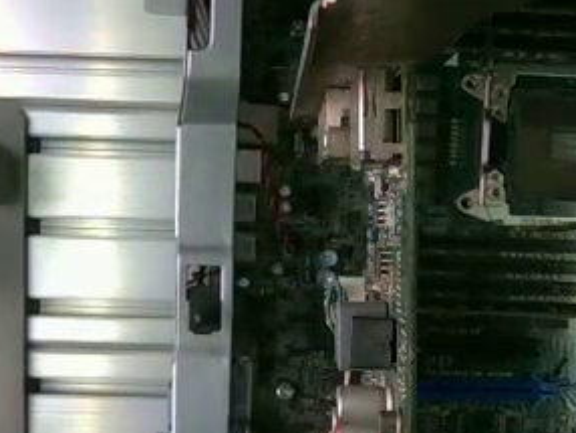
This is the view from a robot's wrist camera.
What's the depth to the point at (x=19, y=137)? 39.3 centimetres.
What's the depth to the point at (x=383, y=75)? 13.2 centimetres.
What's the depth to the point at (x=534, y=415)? 37.5 centimetres.
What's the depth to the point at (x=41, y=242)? 39.5 centimetres.
